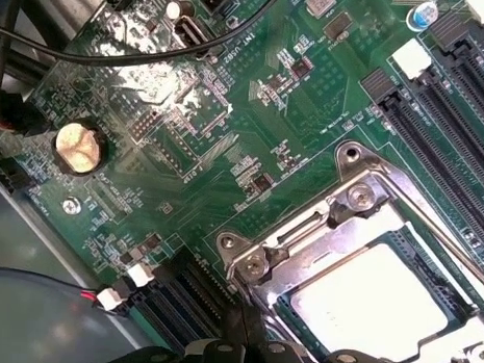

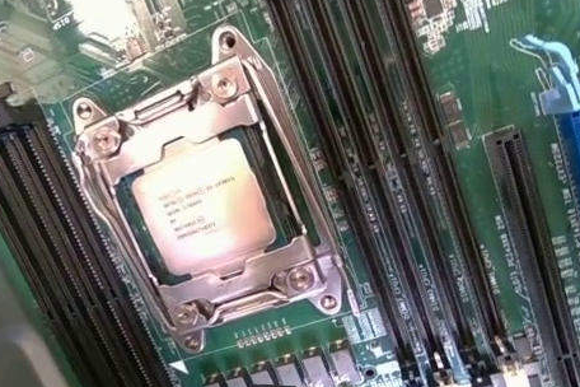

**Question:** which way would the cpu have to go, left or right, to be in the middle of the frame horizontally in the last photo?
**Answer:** Right.

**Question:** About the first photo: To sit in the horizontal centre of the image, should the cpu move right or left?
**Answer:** Left.

